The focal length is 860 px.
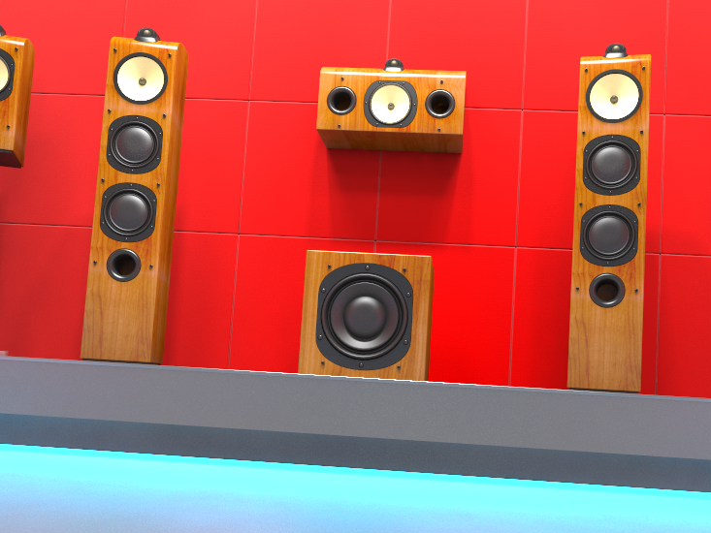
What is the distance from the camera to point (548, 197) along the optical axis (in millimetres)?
3037

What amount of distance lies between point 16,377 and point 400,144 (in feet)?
4.83

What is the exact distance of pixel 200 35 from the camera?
3.27m

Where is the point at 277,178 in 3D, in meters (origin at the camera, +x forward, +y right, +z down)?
(3.16, -0.28, -0.32)

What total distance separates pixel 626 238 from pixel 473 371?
780 mm

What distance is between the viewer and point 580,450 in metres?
2.14

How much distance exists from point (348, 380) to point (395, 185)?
106cm

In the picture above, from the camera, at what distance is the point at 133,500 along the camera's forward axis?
1567 millimetres

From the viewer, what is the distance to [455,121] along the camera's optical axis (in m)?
2.88

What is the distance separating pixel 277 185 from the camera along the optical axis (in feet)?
10.4

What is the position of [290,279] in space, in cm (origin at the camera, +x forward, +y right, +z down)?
(310, -23, 5)

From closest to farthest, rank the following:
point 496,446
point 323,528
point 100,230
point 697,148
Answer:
1. point 323,528
2. point 496,446
3. point 100,230
4. point 697,148

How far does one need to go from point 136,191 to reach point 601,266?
4.77 feet

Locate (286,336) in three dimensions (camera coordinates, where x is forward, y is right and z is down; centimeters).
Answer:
(307, -25, 25)

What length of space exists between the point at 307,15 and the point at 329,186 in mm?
652

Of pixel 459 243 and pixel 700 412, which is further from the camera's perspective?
pixel 459 243

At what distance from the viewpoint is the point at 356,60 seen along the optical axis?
126 inches

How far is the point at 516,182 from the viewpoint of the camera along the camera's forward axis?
306 centimetres

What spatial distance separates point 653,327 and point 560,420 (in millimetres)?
939

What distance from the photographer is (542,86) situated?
122 inches

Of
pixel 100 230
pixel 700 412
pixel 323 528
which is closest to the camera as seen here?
pixel 323 528

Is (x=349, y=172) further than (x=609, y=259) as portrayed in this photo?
Yes

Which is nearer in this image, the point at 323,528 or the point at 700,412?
the point at 323,528
